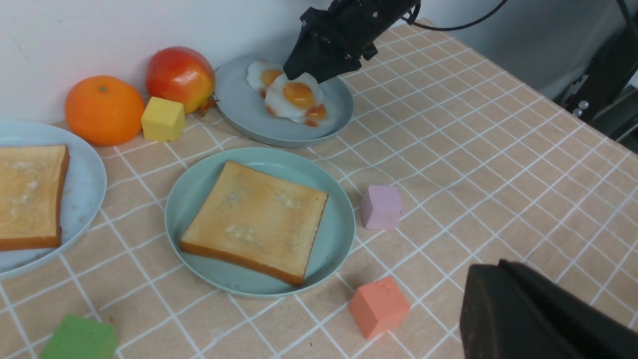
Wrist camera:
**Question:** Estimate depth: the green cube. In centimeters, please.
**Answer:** 32.7 centimeters

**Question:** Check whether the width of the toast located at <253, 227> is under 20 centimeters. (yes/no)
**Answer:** yes

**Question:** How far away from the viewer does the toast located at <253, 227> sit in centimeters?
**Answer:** 43.6 centimeters

